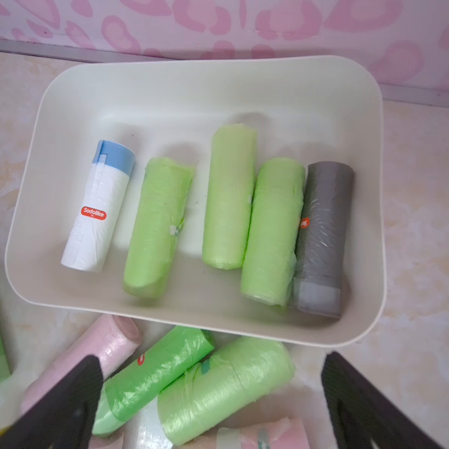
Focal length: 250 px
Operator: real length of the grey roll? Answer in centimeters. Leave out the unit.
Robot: 14.5
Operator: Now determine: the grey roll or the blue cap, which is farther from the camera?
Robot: blue cap
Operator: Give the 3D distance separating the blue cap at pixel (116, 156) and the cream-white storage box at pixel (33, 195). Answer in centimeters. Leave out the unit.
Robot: 10.2
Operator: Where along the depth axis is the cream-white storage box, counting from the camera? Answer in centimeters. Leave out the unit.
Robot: 28.9
